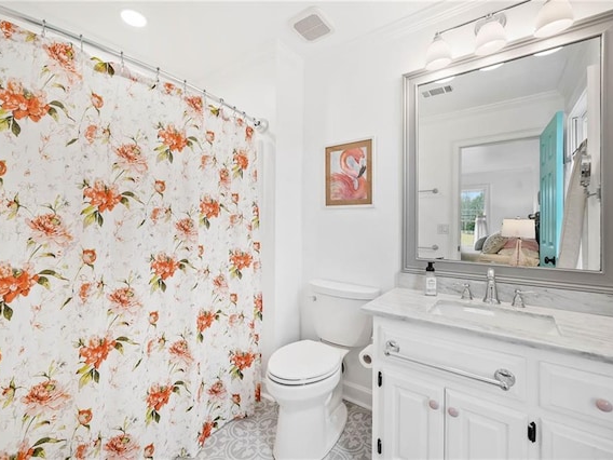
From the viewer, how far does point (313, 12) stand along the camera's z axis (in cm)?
165

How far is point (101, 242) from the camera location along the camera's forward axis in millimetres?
1139

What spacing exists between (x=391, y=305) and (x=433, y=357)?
28 cm

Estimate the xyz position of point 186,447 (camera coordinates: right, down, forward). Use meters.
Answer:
(-0.62, 1.12, 1.46)

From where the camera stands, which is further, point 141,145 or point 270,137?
point 270,137

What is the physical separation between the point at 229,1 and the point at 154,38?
65cm

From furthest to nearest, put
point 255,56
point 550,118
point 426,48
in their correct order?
point 255,56 > point 426,48 > point 550,118

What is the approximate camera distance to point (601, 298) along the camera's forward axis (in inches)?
49.4

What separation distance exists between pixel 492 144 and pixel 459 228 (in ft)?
1.49

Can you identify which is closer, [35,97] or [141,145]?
[35,97]

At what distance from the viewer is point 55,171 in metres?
1.02

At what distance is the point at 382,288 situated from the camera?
1800mm

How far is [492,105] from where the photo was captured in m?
1.50

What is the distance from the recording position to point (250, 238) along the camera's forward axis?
6.14 feet

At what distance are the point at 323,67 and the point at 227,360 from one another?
2060 millimetres

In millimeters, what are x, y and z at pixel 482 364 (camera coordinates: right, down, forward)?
(656, 502, 1096)

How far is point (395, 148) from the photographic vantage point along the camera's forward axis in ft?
5.81

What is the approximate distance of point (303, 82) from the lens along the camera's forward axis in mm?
2145

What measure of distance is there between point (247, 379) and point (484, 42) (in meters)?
2.25

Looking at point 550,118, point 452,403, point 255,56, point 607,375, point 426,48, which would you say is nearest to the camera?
point 607,375

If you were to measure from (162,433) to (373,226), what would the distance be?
5.20 feet

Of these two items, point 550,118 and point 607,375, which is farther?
point 550,118

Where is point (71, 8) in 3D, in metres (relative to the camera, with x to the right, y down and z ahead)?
(-1.34, -1.26, 1.59)
